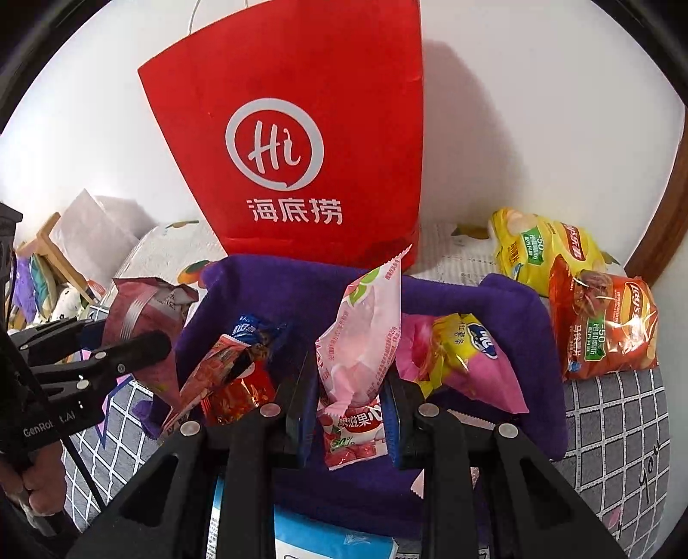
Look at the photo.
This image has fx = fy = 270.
(1) Where along the depth axis is the spot at x=327, y=298, counting from the camera? I need it in millimeters. Number only.
Solution: 254
(2) The spot at x=294, y=189 or the spot at x=332, y=399, which one's closer?
Solution: spot at x=332, y=399
(3) distance the spot at x=382, y=366 and the spot at x=538, y=165
I need it in millimeters. Number only.
Solution: 324
(4) How far is the spot at x=538, y=165 from me, looking through this camera? I need it in millimeters. Number only.
Solution: 239
(5) the depth at the spot at x=513, y=118? I need it in millimeters. Number only.
Solution: 205
(6) Which is at less depth: the spot at x=382, y=366 or the spot at x=307, y=234?
Solution: spot at x=382, y=366
